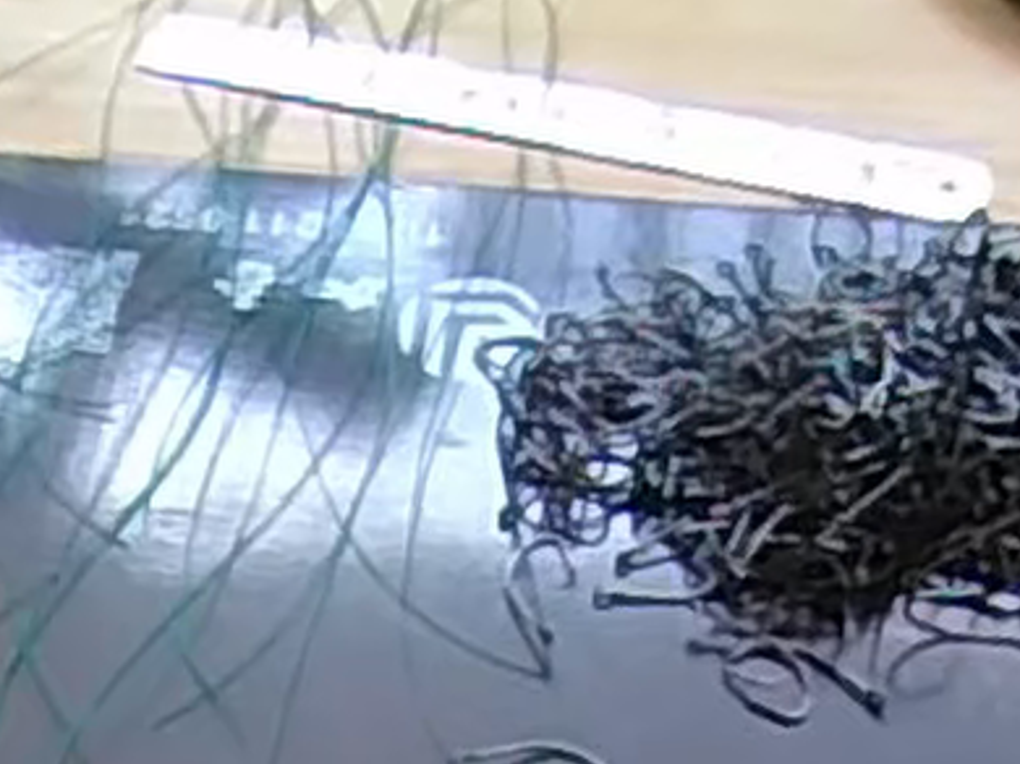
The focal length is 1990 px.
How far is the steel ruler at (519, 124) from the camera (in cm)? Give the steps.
Endpoints: (143, 41), (995, 197)
Actual size ~ 17.5 cm
Apparent size = sqrt((995 - 143)**2 + (197 - 41)**2) = 866 px
Distance from the camera = focal length * actual size / apparent size = 1990 * 17.5 / 866 = 40.2 cm
